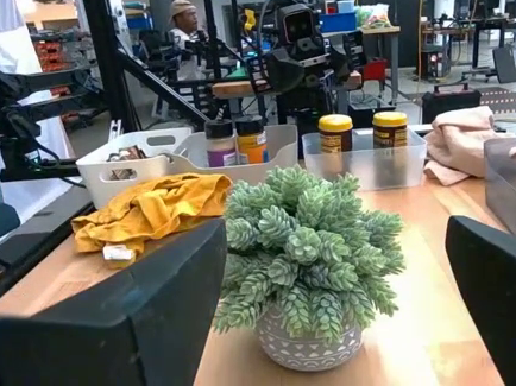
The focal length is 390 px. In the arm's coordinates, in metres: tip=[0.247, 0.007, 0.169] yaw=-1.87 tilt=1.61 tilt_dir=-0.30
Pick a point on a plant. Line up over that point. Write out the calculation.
Plant: at (314, 248)
Spot straight below the gripper: below the image
Gap right in the image ≈ -0.003 m
Gap up in the image ≈ 0.114 m
Image right, in the arm's axes = (cos(yaw), sin(yaw)) = (cos(-1.87), sin(-1.87)) = (-0.295, -0.956)
Image up, in the arm's axes = (-sin(yaw), cos(yaw)) = (0.956, -0.295)
Move = gap right * image right + gap up * image up = -0.003 * (-0.295, -0.956) + 0.114 * (0.956, -0.295) = (0.110, -0.031) m
Goal = tip + move = (0.247, 0.007) + (0.110, -0.031) = (0.357, -0.024) m
Length of the move = sqrt(0.110^2 + (-0.031)^2) = 0.114 m
Lined up before moving (within 0.02 m)? 0.114 >= 0.02, so no
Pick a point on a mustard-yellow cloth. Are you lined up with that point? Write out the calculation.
Mustard-yellow cloth: at (158, 208)
Spot straight below the gripper: below the image
Gap right in the image ≈ -0.186 m
Gap up in the image ≈ 0.338 m
Image right, in the arm's axes = (cos(yaw), sin(yaw)) = (cos(-1.87), sin(-1.87)) = (-0.295, -0.956)
Image up, in the arm's axes = (-sin(yaw), cos(yaw)) = (0.956, -0.295)
Move = gap right * image right + gap up * image up = -0.186 * (-0.295, -0.956) + 0.338 * (0.956, -0.295) = (0.378, 0.078) m
Goal = tip + move = (0.247, 0.007) + (0.378, 0.078) = (0.625, 0.085) m
Length of the move = sqrt(0.378^2 + 0.078^2) = 0.386 m
Lined up (within 0.02 m)? 0.386 >= 0.02, so no
